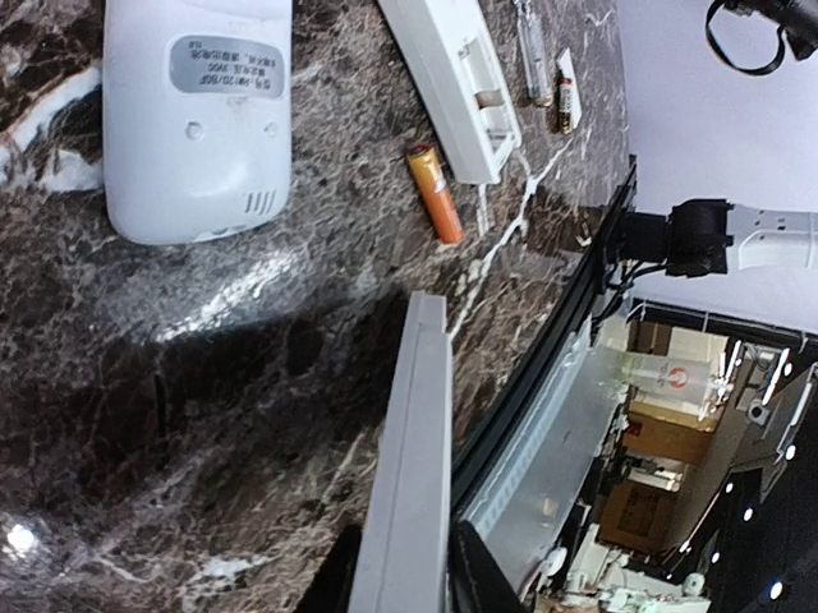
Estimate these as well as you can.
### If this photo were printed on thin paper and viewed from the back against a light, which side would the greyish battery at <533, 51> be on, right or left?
left

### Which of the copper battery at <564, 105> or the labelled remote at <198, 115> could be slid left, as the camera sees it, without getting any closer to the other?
the labelled remote

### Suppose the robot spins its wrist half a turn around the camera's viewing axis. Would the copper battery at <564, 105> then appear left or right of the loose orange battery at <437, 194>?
left

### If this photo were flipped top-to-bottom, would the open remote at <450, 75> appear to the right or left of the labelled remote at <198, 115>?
right

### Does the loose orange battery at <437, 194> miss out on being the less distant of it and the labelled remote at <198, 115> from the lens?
yes

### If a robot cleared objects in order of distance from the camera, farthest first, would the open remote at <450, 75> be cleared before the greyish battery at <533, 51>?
no

